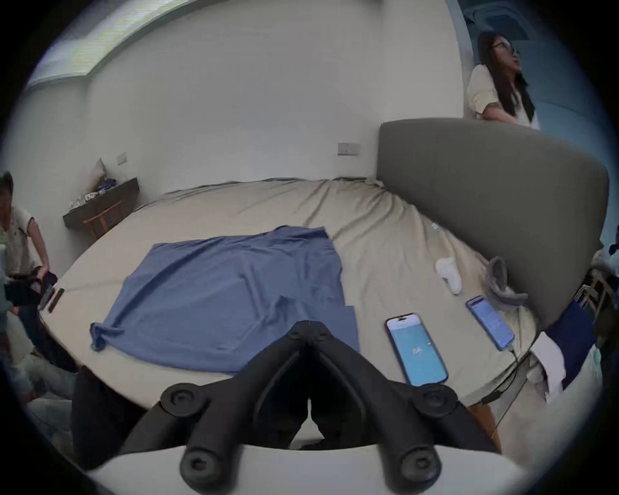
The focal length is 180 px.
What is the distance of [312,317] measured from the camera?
0.33 metres

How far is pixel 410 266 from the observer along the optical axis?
1.550ft

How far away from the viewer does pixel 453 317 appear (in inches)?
12.28

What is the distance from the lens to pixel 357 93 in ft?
3.41

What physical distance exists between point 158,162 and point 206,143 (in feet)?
1.75

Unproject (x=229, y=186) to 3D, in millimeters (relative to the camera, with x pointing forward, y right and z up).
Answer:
(1284, -621, 479)

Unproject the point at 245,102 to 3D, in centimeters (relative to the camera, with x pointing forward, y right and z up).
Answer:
(102.9, -47.9, 108.5)

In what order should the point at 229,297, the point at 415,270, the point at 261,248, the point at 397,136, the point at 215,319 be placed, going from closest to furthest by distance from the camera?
1. the point at 215,319
2. the point at 229,297
3. the point at 415,270
4. the point at 261,248
5. the point at 397,136

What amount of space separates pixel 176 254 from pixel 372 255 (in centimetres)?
64.1

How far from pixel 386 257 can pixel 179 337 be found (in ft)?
1.83

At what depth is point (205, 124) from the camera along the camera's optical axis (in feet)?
3.53

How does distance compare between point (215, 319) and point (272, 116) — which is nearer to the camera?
point (215, 319)

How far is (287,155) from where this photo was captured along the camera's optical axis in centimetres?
129.8

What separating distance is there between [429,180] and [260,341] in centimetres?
94.9

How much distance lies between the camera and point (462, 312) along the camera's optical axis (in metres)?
0.32

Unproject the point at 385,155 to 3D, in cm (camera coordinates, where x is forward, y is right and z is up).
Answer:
(117.7, 56.0, 68.3)

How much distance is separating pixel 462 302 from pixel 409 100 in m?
1.22

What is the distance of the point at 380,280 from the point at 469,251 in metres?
0.42

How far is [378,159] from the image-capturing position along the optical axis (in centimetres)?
130.4

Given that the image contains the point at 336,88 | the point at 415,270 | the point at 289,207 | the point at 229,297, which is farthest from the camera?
the point at 336,88

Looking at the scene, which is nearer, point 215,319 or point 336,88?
point 215,319

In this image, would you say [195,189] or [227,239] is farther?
[195,189]

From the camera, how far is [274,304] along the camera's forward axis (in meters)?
0.36
